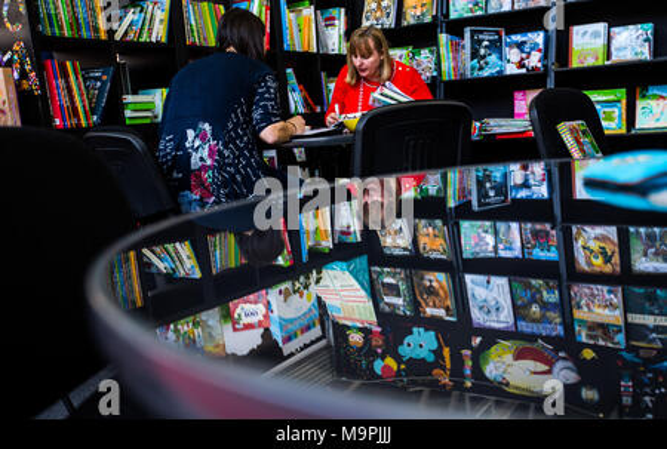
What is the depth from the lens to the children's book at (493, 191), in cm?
95.7
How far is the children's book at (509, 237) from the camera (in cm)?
62.9
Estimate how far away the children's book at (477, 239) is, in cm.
63.2
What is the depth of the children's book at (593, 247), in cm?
57.3
